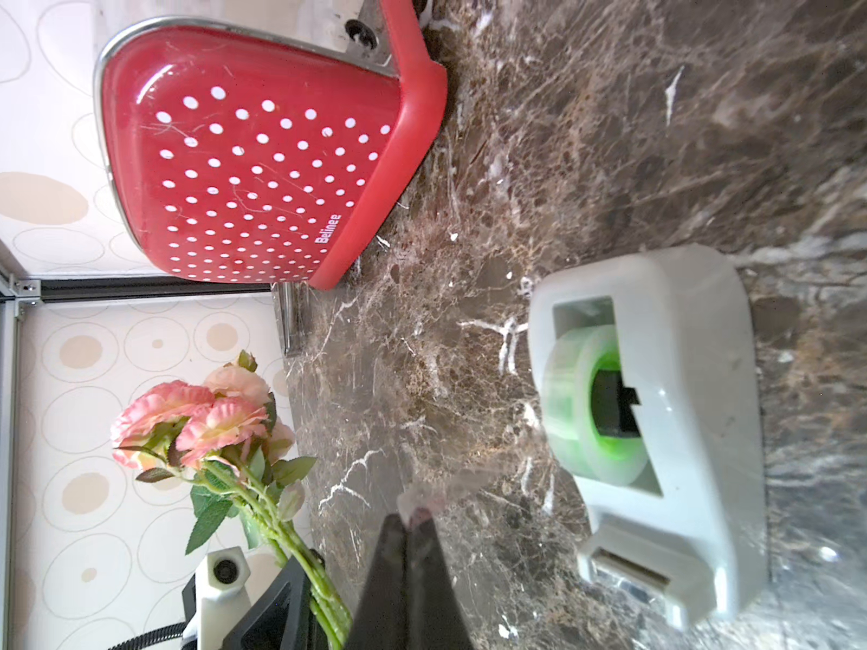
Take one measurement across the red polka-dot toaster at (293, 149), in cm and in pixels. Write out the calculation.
Real size ≈ 20.1 cm
Opposite edges: (108, 164), (434, 138)
Size in pixels = √((434 - 108)² + (164 - 138)²) = 327 px
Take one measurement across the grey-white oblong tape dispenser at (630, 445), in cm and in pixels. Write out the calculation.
Real size ≈ 6.9 cm
Opposite edges: (555, 457), (760, 426)
Size in pixels = √((760 - 555)² + (457 - 426)²) = 207 px
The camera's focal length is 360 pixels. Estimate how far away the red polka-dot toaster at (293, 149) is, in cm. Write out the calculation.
Depth = focal length · real size / size in pixels = 360 · 20.1 / 327 = 22.1 cm
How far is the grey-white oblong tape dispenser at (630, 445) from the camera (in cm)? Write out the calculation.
Depth = focal length · real size / size in pixels = 360 · 6.9 / 207 = 12.0 cm
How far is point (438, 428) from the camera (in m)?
0.289
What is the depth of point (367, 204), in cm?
28.6
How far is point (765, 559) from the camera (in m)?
0.125
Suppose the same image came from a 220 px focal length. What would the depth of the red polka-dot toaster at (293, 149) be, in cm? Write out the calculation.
Depth = focal length · real size / size in pixels = 220 · 20.1 / 327 = 13.5 cm
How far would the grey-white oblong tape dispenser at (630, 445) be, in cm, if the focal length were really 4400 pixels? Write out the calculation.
Depth = focal length · real size / size in pixels = 4400 · 6.9 / 207 = 146.7 cm
